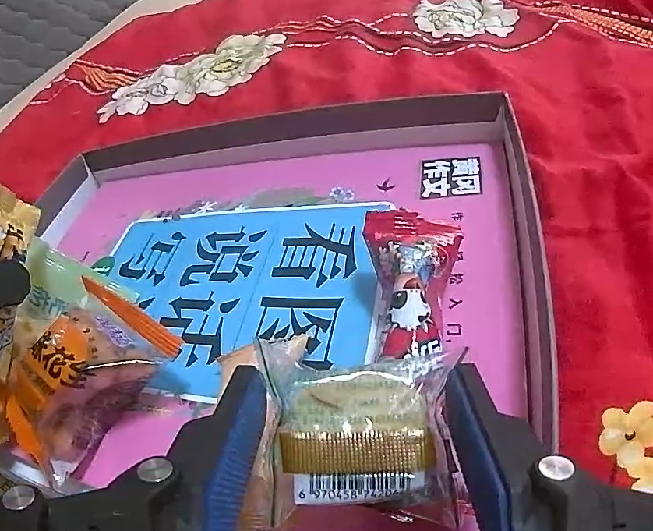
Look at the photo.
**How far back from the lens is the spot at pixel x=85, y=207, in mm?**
Approx. 320 millimetres.

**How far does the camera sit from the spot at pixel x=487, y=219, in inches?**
Approx. 8.3 inches.

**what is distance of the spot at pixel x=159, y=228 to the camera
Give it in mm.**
Approx. 276 millimetres.

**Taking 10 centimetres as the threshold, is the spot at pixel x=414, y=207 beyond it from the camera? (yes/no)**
Yes.

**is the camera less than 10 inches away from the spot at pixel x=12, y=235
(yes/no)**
Yes.

